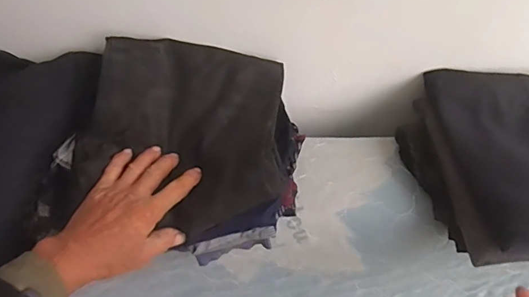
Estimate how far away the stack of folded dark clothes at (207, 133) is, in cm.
56.1
